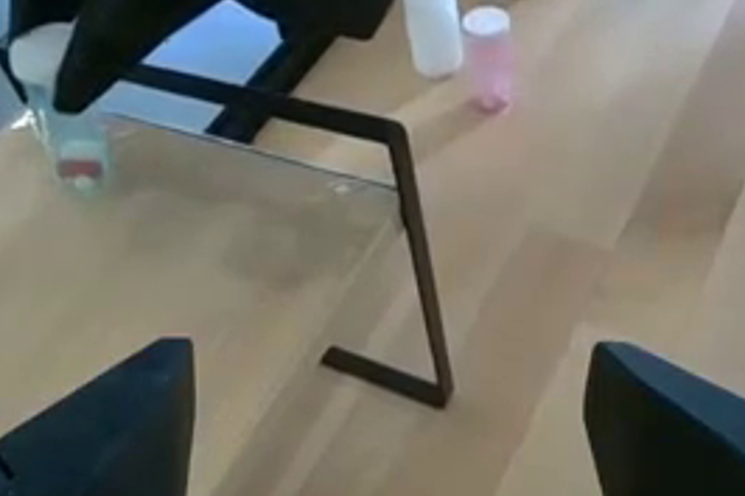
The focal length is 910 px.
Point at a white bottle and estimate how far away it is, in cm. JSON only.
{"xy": [71, 133], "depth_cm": 34.4}
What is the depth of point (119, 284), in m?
0.336
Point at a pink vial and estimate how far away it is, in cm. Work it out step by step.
Location: (488, 60)
Endpoints: (488, 7), (488, 110)
Apparent span = 110 - 7 = 103 px
Real span ≈ 6.6 cm
Distance from the camera = focal length * real span / apparent span = 910 * 6.6 / 103 = 58.3 cm
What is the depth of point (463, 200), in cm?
52.8
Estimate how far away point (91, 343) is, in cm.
32.0
